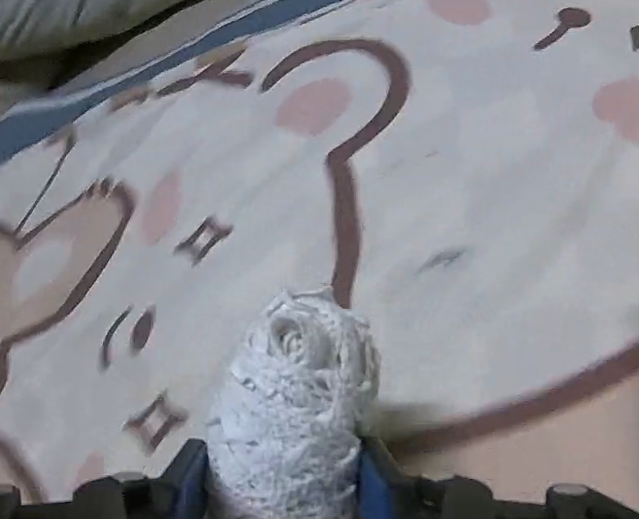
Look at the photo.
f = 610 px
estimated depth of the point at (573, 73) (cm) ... 25.9
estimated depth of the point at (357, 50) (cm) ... 33.6
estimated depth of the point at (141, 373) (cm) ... 28.5
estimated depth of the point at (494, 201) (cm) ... 24.4
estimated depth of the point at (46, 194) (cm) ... 43.7
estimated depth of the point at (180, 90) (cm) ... 39.8
